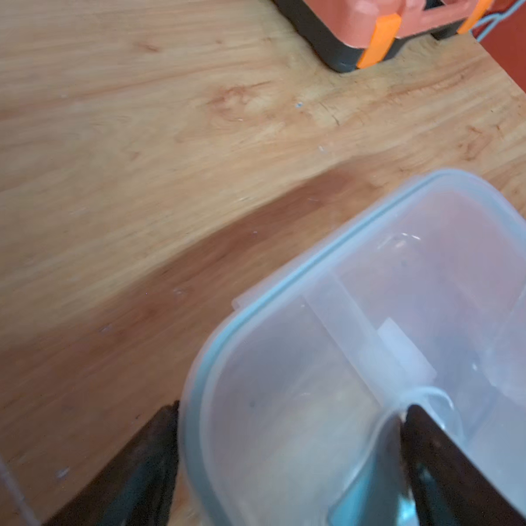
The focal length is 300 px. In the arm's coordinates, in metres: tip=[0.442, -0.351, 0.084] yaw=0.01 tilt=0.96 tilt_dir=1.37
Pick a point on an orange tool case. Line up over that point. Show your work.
Orange tool case: pixel (357, 33)
Going straight down, the gripper lands at: (255, 417)
Offset right in the image ~ 0.061 m
Offset up in the image ~ 0.257 m
Image right, in the arm's axes = (cos(yaw), sin(yaw)) = (cos(0.01), sin(0.01)) = (1.000, 0.010)
Image up, in the arm's axes = (-sin(yaw), cos(yaw)) = (-0.010, 1.000)
Move = offset right * image right + offset up * image up = 0.061 * (1.000, 0.010) + 0.257 * (-0.010, 1.000) = (0.058, 0.258) m
Target = tip + move = (0.442, -0.351) + (0.058, 0.258) = (0.500, -0.093) m
Distance to move = sqrt(0.058**2 + 0.258**2) = 0.264 m
Lined up before the move (within 0.02 m)? 0.264 >= 0.02, so no
